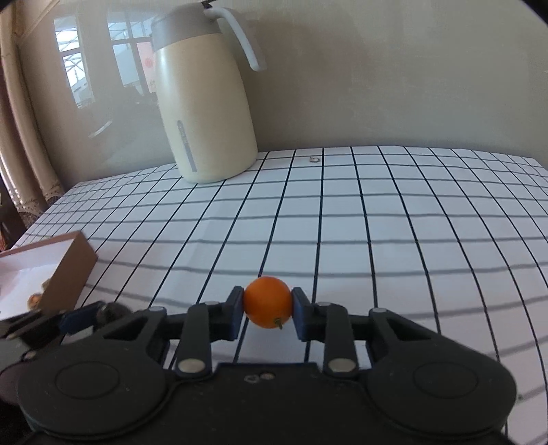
How far away does the surface at x=122, y=120 sit from the point where this was shot?
A: 74 cm
B: 200 cm
C: 122 cm
D: 45 cm
Answer: D
Estimate the distance from the camera to the surface at x=52, y=185.
A: 80 cm
B: 55 cm
Answer: B
So how far away from us is the surface at x=461, y=238 in this picture?
A: 9 cm
B: 20 cm
Answer: B
